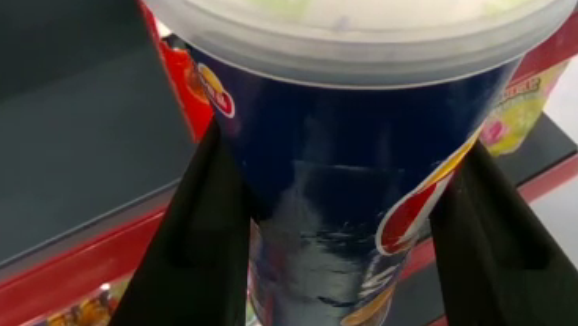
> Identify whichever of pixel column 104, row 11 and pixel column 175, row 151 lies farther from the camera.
Looks like pixel column 104, row 11.
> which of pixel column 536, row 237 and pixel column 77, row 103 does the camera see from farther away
I think pixel column 77, row 103.
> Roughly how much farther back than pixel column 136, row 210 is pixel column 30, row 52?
3.5 inches, approximately.
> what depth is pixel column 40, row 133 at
14.7 inches from the camera.
